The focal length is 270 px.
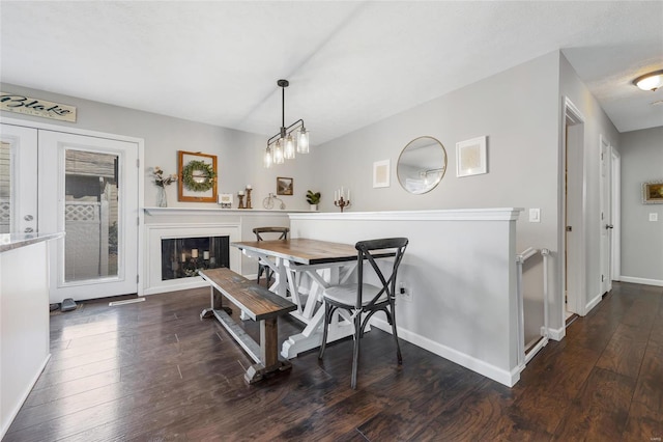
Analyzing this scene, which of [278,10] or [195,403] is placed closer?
[195,403]

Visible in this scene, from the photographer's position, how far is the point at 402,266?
7.47ft

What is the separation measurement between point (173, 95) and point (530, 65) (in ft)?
12.1

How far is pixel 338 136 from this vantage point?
4.75 m

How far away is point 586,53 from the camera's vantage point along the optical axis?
7.42ft

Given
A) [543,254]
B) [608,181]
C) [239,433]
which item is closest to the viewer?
[239,433]

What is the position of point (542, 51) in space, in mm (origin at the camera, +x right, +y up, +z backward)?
(1771, 1423, -2252)

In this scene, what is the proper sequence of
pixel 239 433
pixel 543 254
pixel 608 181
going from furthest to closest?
pixel 608 181 > pixel 543 254 > pixel 239 433

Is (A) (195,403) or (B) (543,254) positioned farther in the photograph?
(B) (543,254)

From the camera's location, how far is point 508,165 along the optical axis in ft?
8.17

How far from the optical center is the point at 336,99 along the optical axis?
3270mm

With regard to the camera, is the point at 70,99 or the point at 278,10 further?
the point at 70,99

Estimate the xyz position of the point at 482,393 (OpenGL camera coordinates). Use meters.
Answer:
(0.88, -1.01, -1.56)

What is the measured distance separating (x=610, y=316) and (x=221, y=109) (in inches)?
198

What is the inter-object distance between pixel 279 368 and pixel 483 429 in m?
1.19

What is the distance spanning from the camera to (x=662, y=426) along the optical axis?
4.29 feet

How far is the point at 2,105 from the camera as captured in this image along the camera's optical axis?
280 centimetres

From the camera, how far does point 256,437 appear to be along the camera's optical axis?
49.4 inches

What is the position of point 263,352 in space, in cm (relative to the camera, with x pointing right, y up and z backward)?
(-45, -86, -177)

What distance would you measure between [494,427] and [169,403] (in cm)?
170

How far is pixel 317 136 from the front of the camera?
4.73 metres

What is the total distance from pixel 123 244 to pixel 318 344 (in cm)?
300

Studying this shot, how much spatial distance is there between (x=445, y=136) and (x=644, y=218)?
3695 millimetres
